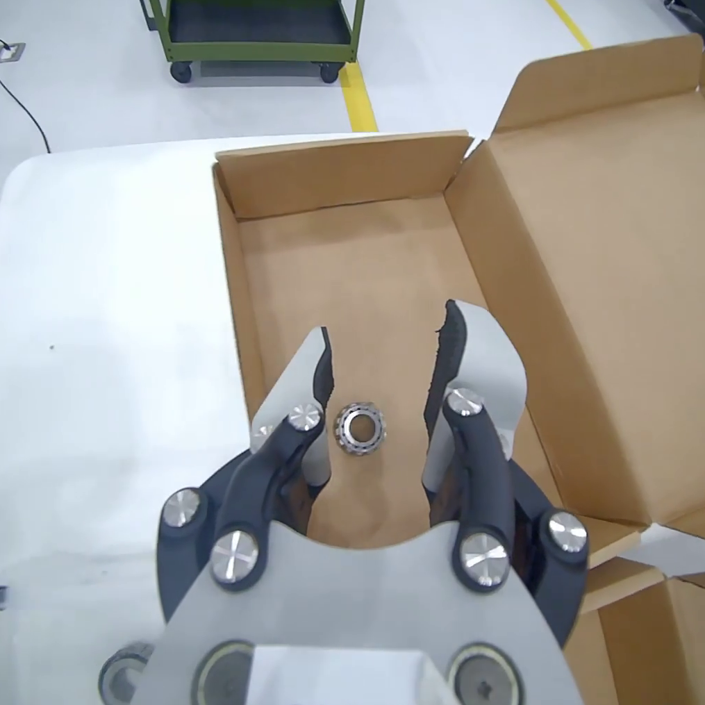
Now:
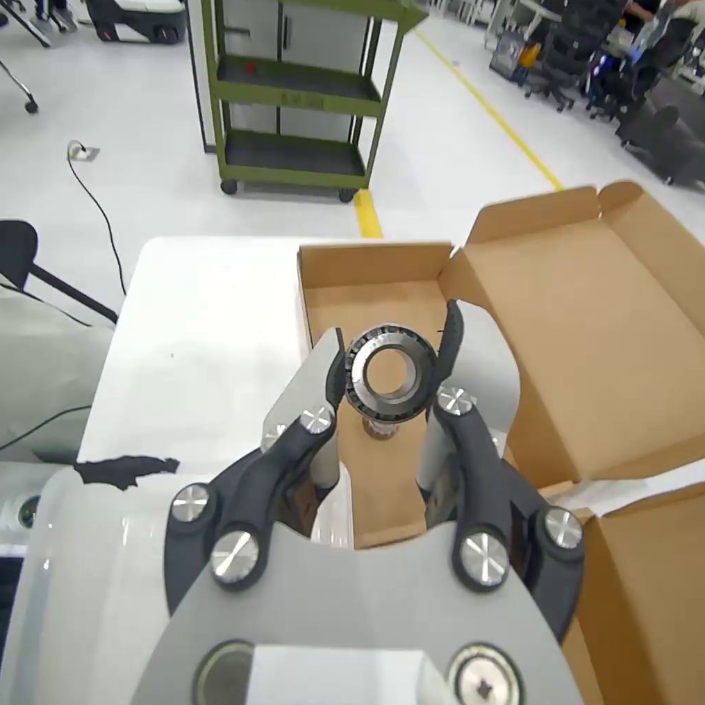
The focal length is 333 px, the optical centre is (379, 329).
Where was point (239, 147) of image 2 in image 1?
[188, 17]
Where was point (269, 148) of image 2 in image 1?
[226, 14]
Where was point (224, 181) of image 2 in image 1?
[174, 65]
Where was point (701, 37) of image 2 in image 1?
out of view
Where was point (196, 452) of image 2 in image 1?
[100, 489]
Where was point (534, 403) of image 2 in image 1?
[589, 395]
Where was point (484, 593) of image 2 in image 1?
on the gripper
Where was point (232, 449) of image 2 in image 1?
[150, 482]
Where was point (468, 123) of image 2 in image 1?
out of view
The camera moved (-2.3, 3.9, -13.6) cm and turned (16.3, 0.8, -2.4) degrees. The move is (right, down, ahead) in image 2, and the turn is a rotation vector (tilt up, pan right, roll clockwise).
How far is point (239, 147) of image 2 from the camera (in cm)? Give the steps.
In image 1: (188, 17)
Lens distortion: too large to triangulate
Depth by eye ≈ 139.8 cm
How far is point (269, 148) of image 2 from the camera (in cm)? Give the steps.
In image 1: (226, 14)
Lens distortion: too large to triangulate
Depth by eye ≈ 143.9 cm
